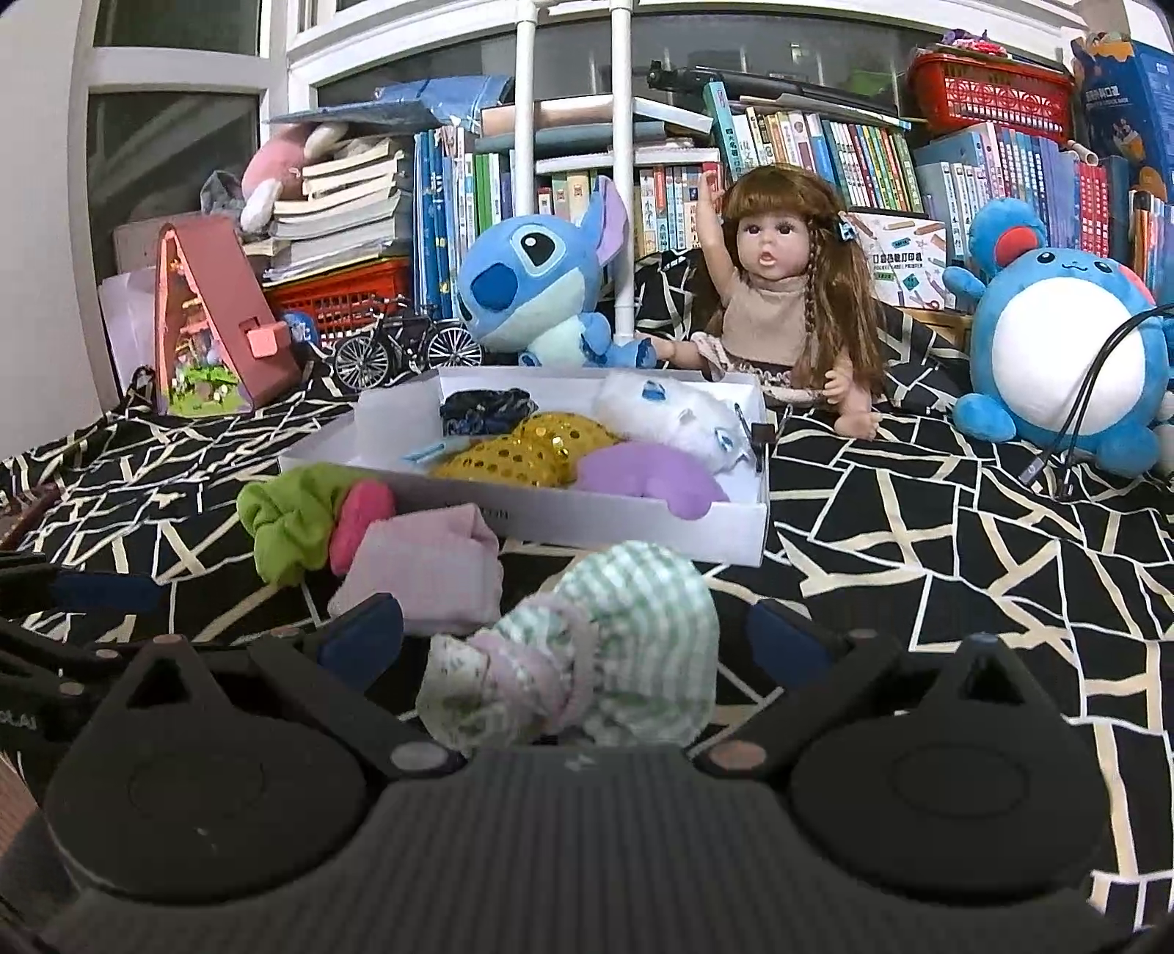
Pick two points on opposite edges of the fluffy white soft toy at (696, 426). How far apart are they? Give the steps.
Physical size ≈ 9.7 cm
Endpoints: (600, 389), (751, 448)
Size in pixels = √((751 − 600)² + (448 − 389)²) = 162 px
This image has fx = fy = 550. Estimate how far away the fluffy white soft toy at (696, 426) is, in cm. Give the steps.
Distance = focal length × physical size / size in pixels = 550 × 9.7 / 162 = 32.9 cm
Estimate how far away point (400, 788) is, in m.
0.05
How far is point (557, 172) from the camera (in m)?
0.54
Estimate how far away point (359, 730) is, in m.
0.06
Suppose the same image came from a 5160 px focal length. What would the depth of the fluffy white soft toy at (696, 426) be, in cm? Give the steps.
Distance = focal length × physical size / size in pixels = 5160 × 9.7 / 162 = 309.0 cm
